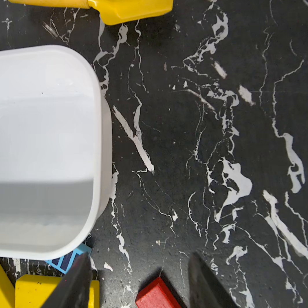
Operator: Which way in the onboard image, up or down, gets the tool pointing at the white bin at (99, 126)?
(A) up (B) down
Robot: A
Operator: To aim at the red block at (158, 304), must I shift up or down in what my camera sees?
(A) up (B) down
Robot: B
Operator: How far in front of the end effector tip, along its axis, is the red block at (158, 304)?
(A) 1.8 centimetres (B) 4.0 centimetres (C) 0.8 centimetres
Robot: B
